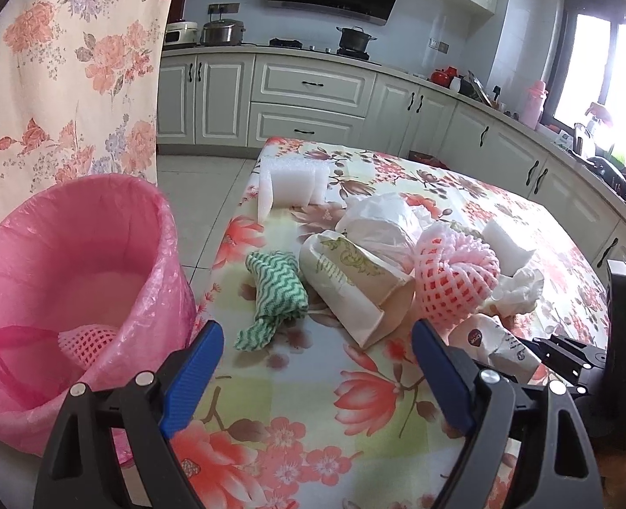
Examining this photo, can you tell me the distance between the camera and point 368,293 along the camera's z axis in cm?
20.7

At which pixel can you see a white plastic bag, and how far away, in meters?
(385, 224), 0.217 meters

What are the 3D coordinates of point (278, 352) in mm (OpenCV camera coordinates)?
(-26, 72, 187)

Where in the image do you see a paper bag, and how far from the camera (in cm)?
[354,284], 21.1 cm

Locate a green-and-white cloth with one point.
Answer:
(277,289)

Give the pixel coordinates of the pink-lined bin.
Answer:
(74, 237)

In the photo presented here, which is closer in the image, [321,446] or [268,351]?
[321,446]

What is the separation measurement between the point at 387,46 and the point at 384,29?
0.496ft

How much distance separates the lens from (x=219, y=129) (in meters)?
1.551

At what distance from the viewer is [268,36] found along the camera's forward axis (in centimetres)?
149.8

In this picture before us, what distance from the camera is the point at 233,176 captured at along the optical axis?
153.5cm

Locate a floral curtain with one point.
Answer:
[61,77]

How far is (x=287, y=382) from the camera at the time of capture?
0.564ft

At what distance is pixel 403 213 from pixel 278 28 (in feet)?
6.843

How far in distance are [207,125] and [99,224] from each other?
162.1 cm

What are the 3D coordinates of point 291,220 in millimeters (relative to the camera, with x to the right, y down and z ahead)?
(-25, -39, 302)

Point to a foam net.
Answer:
[87,340]

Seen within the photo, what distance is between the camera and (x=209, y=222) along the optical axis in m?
1.203

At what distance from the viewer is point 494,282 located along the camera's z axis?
151 millimetres

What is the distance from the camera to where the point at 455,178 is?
0.509m

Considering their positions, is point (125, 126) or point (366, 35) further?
point (366, 35)

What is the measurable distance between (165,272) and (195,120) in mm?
1774

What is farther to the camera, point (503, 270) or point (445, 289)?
point (503, 270)
